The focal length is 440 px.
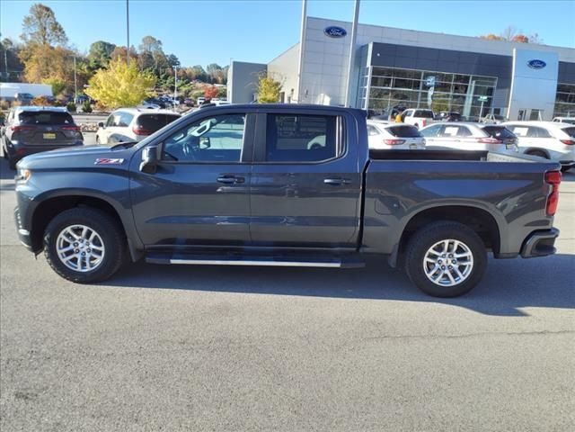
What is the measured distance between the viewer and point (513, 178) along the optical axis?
13.9ft

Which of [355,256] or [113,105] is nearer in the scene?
[355,256]

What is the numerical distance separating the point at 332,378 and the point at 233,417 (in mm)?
771

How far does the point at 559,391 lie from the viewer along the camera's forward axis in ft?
9.86

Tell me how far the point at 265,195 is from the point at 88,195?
69.9 inches

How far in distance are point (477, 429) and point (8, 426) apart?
2.72 m

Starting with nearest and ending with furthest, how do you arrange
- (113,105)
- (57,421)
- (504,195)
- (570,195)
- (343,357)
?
1. (57,421)
2. (343,357)
3. (504,195)
4. (570,195)
5. (113,105)

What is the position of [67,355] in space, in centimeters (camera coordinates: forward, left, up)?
(327, 163, -103)

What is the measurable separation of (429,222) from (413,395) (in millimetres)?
2093

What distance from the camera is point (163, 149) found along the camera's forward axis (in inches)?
172

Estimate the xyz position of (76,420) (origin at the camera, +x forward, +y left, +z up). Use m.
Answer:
(2.58, 1.23, -1.20)

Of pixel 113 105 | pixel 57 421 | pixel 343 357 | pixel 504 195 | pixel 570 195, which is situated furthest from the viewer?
pixel 113 105

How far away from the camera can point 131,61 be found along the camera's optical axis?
31.0 m

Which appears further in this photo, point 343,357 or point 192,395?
point 343,357

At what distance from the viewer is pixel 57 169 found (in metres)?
4.42

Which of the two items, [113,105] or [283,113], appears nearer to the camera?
[283,113]

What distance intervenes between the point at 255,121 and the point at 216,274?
1.75m

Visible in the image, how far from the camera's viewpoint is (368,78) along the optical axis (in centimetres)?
3903

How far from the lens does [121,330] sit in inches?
145

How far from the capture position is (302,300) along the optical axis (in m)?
4.37

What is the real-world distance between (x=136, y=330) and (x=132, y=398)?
0.95 meters

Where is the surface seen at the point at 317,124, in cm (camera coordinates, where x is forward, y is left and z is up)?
(445, -30, 92)

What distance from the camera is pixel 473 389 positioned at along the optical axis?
298cm
